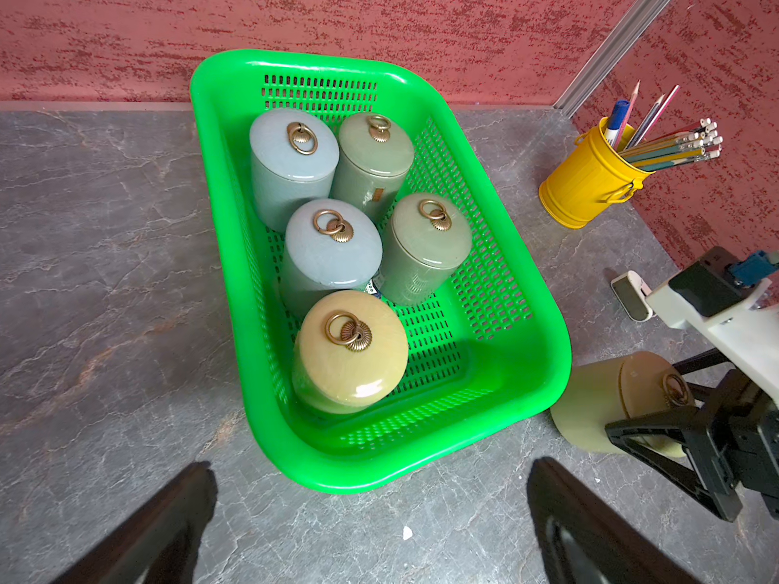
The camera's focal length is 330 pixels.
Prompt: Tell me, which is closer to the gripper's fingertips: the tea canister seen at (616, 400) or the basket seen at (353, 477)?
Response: basket

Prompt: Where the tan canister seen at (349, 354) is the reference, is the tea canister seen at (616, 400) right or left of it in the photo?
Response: right

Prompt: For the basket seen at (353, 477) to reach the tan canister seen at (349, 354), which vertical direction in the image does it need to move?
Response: up

